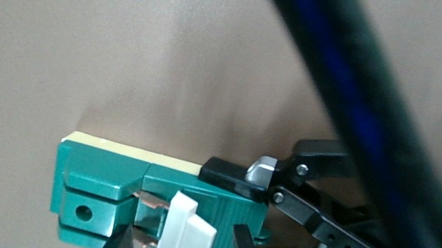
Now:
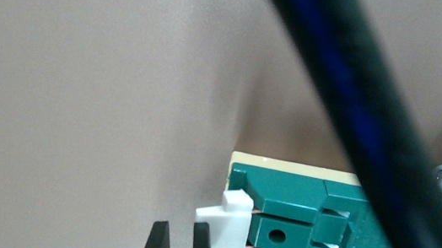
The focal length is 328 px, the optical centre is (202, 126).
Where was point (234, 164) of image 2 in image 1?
[65, 141]
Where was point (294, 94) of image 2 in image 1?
[133, 77]
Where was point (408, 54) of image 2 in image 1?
[236, 47]
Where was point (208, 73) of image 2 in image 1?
[50, 48]
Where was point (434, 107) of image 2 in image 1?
[261, 101]
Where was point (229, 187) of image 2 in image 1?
[55, 164]
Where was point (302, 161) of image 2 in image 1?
[141, 146]
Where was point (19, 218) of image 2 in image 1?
out of view
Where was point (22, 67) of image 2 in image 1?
out of view
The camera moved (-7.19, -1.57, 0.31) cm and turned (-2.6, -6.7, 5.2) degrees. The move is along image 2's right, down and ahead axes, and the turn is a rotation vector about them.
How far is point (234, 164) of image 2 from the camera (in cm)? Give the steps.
In image 1: (65, 141)
Lens distortion: small
Corrected for the turn = (65, 141) rotated by (2.6, 6.7, -5.2) degrees = (109, 136)
Parallax in x = 109 - 234 = -125 px
Pixels from centre = 109 - 202 = -93 px
Depth = (focal length * move right - pixels from centre * move ahead) / parallax = (328 * (-7.19) - (-93) * 0.31) / (-125) = (-2358.32 - (-28.83)) / (-125) = -2329.49 / (-125) = 18.6 cm
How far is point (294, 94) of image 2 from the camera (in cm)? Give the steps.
In image 1: (133, 77)
Lens distortion: small
Corrected for the turn = (133, 77) rotated by (2.6, 6.7, -5.2) degrees = (167, 67)
Parallax in x = 167 - 294 = -127 px
Pixels from centre = 167 - 202 = -35 px
Depth = (focal length * move right - pixels from centre * move ahead) / parallax = (328 * (-7.19) - (-35) * 0.31) / (-127) = (-2358.32 - (-10.85)) / (-127) = -2347.47 / (-127) = 18.5 cm
